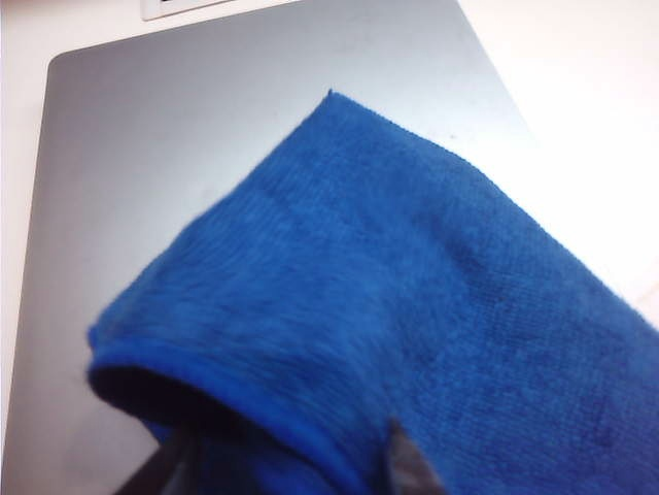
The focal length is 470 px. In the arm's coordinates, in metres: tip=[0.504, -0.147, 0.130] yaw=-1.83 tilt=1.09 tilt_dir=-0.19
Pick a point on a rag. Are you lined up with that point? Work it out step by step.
Rag: pixel (412, 310)
Where the gripper would land if it went straight down: (303, 448)
Error right in the picture: about 0.029 m
Error up in the picture: about 0.047 m
Picture right, in the arm's axes = (cos(yaw), sin(yaw)) = (cos(-1.83), sin(-1.83)) = (-0.256, -0.967)
Picture up, in the arm's axes = (-sin(yaw), cos(yaw)) = (0.967, -0.256)
Move = error right * picture right + error up * picture up = 0.029 * (-0.256, -0.967) + 0.047 * (0.967, -0.256) = (0.038, -0.040) m
Goal = tip + move = (0.504, -0.147) + (0.038, -0.040) = (0.542, -0.187) m
Distance to move = sqrt(0.038^2 + (-0.040)^2) = 0.055 m
Lined up (within 0.02 m)? 0.055 >= 0.02, so no
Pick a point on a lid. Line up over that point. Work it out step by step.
Lid: pixel (155, 155)
Where the gripper would land if it went straight down: (303, 448)
Error right in the picture: about -0.086 m
Error up in the picture: about 0.137 m
Picture right, in the arm's axes = (cos(yaw), sin(yaw)) = (cos(-1.83), sin(-1.83)) = (-0.256, -0.967)
Picture up, in the arm's axes = (-sin(yaw), cos(yaw)) = (0.967, -0.256)
Move = error right * picture right + error up * picture up = -0.086 * (-0.256, -0.967) + 0.137 * (0.967, -0.256) = (0.154, 0.048) m
Goal = tip + move = (0.504, -0.147) + (0.154, 0.048) = (0.658, -0.099) m
Distance to move = sqrt(0.154^2 + 0.048^2) = 0.161 m
Already lined up (within 0.02 m)? 0.161 >= 0.02, so no
